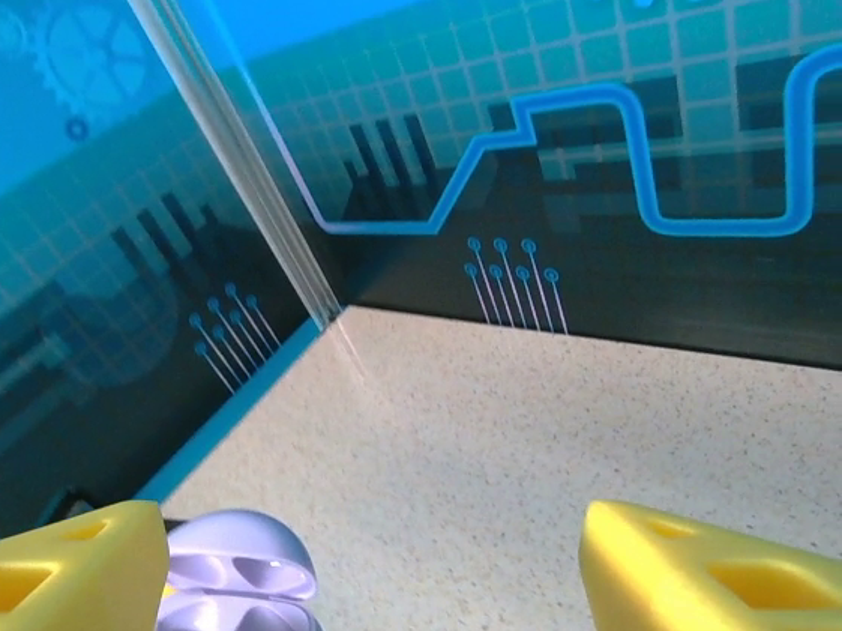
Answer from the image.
1. Find how much the case at 239,609 is above or below the end effector axis, per the wrist camera. Give it in centimetres. Just the number. Positive means up.
-6.2
2. Measure the sideways offset of the case at 239,609 from the jaws. Give it in centimetres. Just the number. Use signs: + is right.
-3.3
3. Along the approach vector, what's the offset from the TCP to the case at 239,609, in centimetres? Just the number.
3.2
